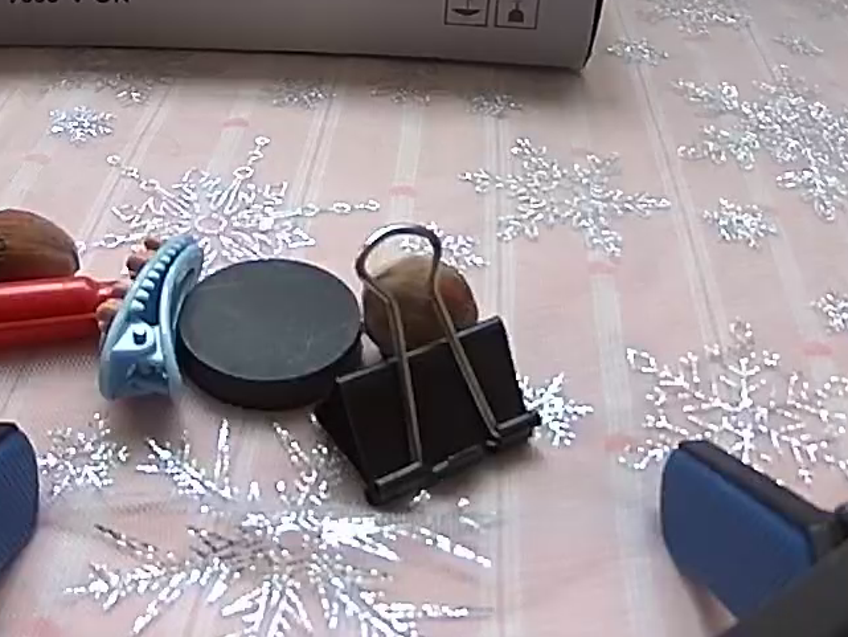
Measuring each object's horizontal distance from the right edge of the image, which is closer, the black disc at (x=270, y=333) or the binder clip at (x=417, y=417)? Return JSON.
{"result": "the binder clip"}
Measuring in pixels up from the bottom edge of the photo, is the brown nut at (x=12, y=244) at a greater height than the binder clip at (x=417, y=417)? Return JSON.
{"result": "yes"}
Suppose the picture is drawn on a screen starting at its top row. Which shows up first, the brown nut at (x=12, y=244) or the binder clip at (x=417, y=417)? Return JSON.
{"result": "the brown nut"}
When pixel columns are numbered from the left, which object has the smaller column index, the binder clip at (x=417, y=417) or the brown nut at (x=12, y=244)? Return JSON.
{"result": "the brown nut"}
